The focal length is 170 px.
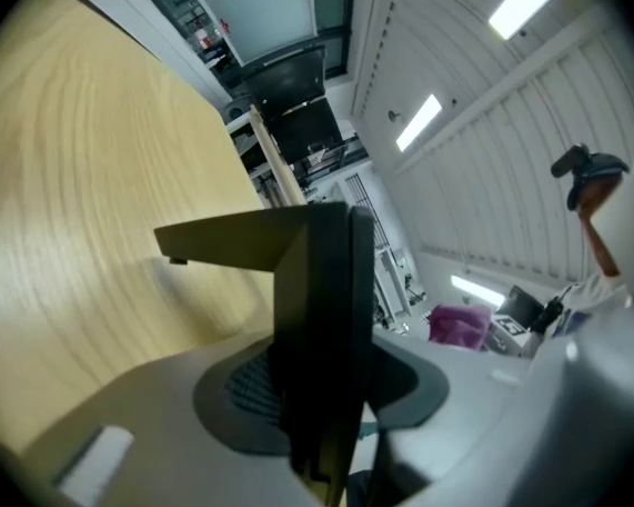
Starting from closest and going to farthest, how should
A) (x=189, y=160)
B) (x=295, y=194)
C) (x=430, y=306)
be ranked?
(x=189, y=160)
(x=295, y=194)
(x=430, y=306)

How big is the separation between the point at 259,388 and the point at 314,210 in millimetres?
87

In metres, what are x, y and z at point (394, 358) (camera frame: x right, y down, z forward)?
(0.034, 0.046, 0.064)

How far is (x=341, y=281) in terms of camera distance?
0.06 meters

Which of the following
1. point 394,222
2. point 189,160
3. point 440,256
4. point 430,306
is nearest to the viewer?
point 189,160

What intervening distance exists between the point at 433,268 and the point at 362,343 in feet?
13.46

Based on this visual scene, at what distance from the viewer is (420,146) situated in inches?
79.27

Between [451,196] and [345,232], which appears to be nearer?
[345,232]

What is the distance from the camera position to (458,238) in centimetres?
231.8

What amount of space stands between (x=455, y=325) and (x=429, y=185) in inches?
125.80

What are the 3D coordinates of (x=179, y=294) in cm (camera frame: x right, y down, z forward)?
(-9.3, 2.8, 9.2)

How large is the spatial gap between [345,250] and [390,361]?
0.05m

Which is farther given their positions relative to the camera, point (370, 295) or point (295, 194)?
point (295, 194)

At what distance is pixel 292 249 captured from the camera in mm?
65

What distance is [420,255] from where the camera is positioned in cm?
361.8

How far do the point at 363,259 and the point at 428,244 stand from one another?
4112 mm

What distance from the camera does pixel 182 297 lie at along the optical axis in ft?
0.31

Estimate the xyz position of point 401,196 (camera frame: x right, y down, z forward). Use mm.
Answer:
(1968, -1327, 3554)

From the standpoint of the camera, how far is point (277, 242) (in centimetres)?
6.7

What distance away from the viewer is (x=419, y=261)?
381.2 cm

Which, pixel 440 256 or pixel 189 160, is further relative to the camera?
pixel 440 256

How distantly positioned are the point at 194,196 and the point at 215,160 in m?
0.10

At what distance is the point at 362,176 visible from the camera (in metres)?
5.00
